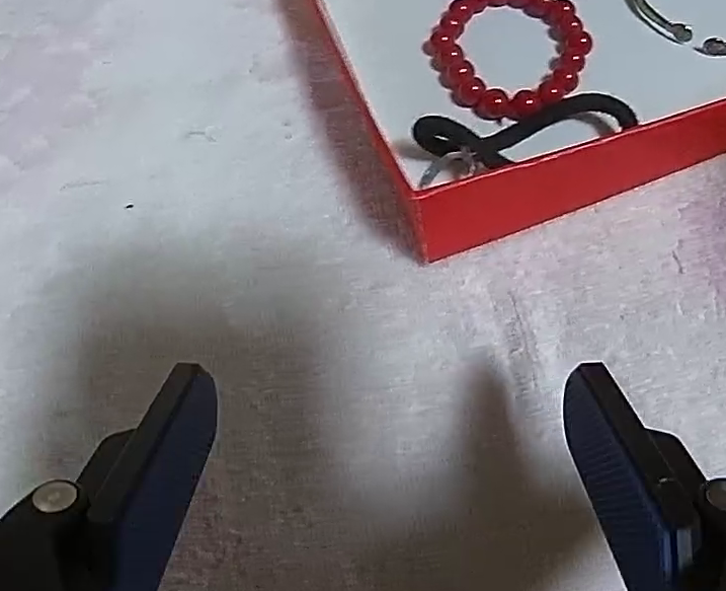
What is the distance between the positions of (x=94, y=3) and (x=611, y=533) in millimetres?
343

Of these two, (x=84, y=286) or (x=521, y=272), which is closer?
(x=521, y=272)

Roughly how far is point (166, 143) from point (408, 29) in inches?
4.11

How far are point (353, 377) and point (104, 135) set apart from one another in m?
0.155

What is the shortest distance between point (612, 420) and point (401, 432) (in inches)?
2.86

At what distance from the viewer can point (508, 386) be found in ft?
0.522

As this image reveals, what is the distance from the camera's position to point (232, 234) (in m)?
0.202

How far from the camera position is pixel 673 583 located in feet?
0.224

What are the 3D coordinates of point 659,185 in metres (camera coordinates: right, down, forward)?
(0.091, -0.032, 0.172)

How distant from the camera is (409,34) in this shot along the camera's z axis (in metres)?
0.219

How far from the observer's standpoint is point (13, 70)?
28.4 centimetres

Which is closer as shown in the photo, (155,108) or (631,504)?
(631,504)

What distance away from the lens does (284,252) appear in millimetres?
194

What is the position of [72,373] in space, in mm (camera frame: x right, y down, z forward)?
(-95, 28, 189)

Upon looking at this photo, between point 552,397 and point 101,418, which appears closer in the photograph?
point 552,397

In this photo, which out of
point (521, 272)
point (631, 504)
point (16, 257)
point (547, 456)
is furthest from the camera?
point (16, 257)

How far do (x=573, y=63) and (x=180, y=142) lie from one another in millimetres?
149

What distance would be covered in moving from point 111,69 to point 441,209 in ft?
0.639

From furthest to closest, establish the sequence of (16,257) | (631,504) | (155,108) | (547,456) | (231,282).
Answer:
(155,108) > (16,257) > (231,282) > (547,456) > (631,504)

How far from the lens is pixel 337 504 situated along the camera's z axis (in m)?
0.155

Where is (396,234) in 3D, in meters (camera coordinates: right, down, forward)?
(0.010, -0.018, 0.188)

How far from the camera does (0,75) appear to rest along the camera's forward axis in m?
0.287

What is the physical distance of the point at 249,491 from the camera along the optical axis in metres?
0.161
